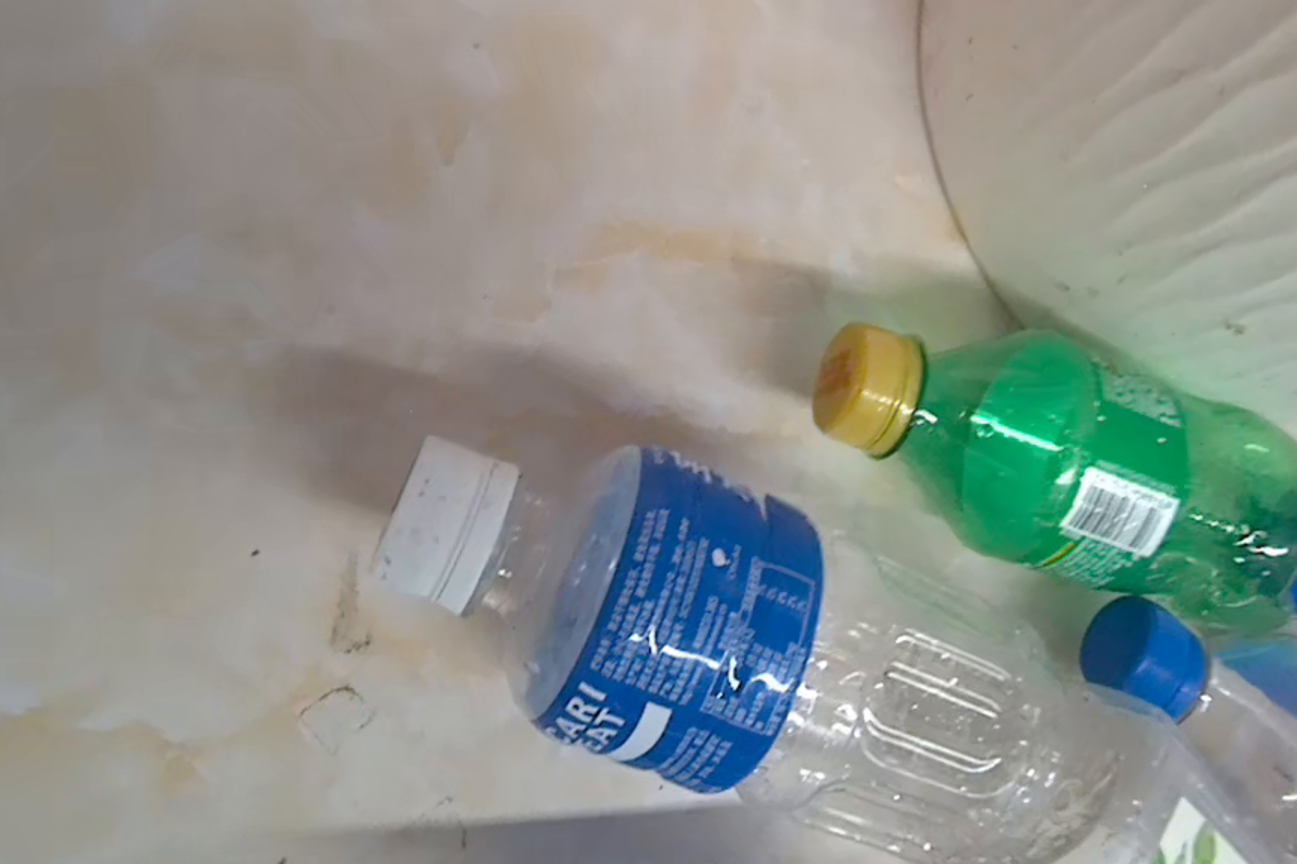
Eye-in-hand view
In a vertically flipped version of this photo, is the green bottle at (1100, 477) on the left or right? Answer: right
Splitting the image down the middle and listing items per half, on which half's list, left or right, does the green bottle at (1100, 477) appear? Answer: right
